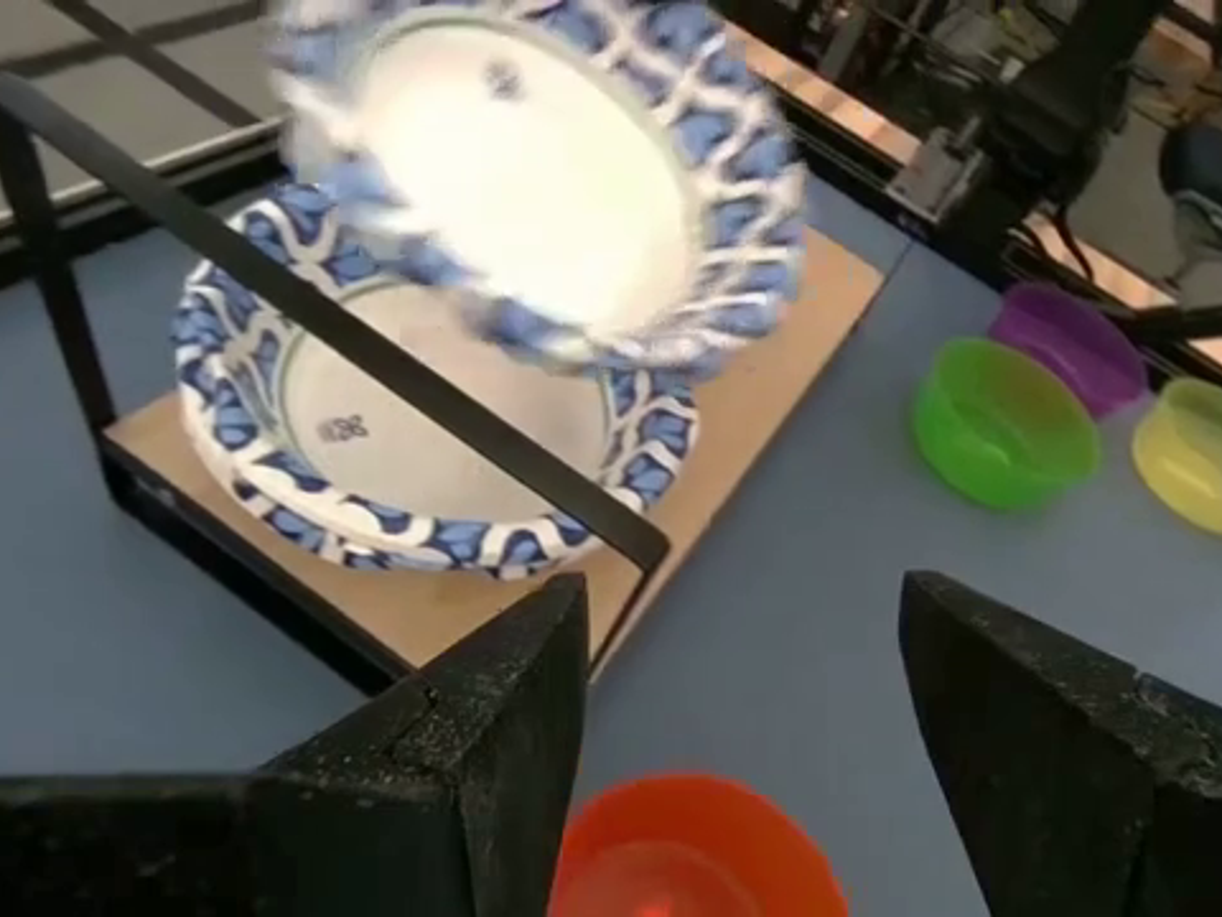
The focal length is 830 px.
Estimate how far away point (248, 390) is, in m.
0.273
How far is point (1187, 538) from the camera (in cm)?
57.2
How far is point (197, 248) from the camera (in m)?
0.200
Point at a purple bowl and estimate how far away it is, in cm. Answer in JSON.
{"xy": [1052, 327], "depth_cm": 63.1}
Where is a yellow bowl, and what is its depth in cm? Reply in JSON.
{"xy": [1215, 459], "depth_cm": 58.5}
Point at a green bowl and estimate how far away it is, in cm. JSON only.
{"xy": [983, 378], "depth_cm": 54.3}
